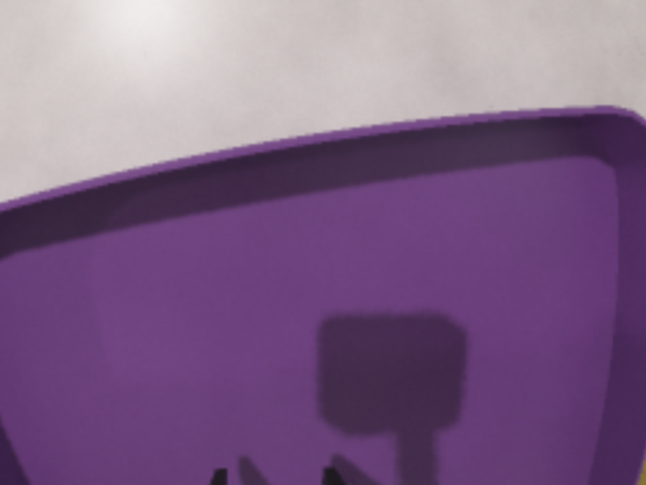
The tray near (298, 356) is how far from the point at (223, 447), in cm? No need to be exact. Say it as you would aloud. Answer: Five centimetres.
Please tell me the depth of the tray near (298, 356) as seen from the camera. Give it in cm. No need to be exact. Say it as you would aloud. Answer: Sixteen centimetres.
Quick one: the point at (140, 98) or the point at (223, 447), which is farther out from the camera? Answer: The point at (223, 447).
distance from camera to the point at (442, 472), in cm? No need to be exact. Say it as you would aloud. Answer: Eighteen centimetres.
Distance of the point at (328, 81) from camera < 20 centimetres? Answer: Yes.
